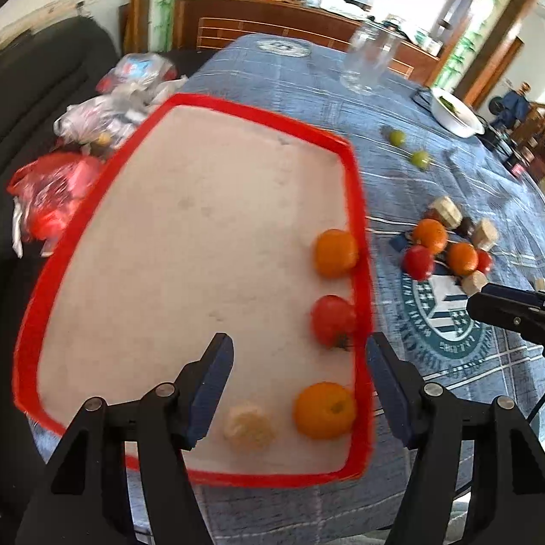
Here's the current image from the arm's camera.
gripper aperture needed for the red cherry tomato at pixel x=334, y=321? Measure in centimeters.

2.8 centimeters

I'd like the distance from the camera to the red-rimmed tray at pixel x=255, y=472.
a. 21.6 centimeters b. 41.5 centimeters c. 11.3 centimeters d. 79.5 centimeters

c.

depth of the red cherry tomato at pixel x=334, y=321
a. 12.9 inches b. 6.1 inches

b.

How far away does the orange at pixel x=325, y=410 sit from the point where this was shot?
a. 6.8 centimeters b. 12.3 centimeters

b.

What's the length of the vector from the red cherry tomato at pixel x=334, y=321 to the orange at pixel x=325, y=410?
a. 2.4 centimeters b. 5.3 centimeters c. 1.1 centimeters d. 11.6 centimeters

b.

